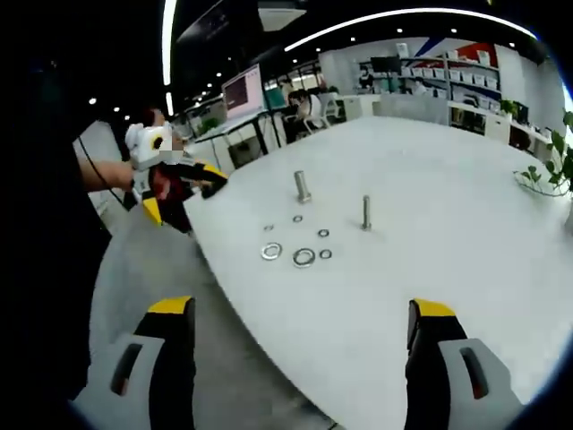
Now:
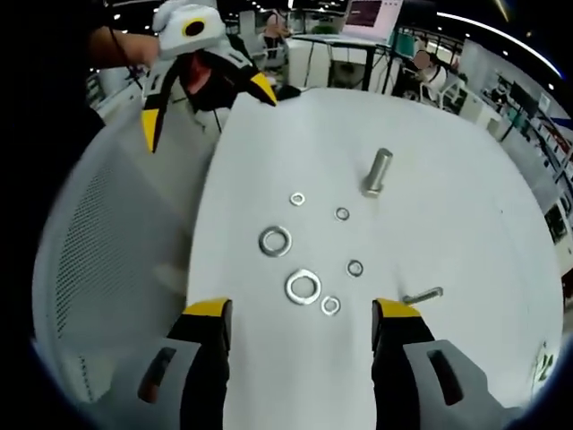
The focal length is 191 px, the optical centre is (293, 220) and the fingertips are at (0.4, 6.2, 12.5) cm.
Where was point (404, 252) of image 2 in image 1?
[347, 211]
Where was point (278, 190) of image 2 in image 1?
[254, 231]
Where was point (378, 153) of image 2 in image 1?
[295, 176]
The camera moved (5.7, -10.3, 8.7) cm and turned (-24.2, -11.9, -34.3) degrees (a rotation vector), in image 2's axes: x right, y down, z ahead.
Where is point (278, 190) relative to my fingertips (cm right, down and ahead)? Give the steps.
In image 1: (254, 231)
Lens distortion: small
With the camera's turn undone = (254, 231) rotated by (24.2, 11.9, 34.3) degrees = (316, 138)
Parallax in y = 138 - 190 = -52 px
Pixels from centre = 138 - 220 = -82 px
Depth = (focal length * move down - pixels from centre * move ahead) / parallax = (191 * (-10.3) - (-82) * 8.7) / (-52) = (-1967.3 - (-713.4)) / (-52) = -1253.9 / (-52) = 24.1 cm
Right of the camera = (x - centre x) * depth / focal length = (278 - 293) * 24.1 / 191 = -1.9 cm
Down from the camera = (y - centre y) * depth / focal length = (190 - 220) * 24.1 / 191 = -3.8 cm
Offset = (right, down, depth) - fingertips = (-1.9, -3.8, 24.1) - (0.4, 6.2, 12.5) = (-2.3, -10.0, 11.6) cm
Between the fingers? no
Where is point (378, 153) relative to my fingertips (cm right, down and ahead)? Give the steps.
In image 1: (295, 176)
Lens distortion: too large to triangulate
Depth by eye: about 19.1 cm
Right of the camera: about 9.6 cm
Down from the camera: about -7.5 cm
Offset = (right, down, depth) - fingertips = (9.6, -7.5, 19.1) - (0.4, 6.2, 12.5) = (9.2, -13.7, 6.6) cm
Between the fingers? no
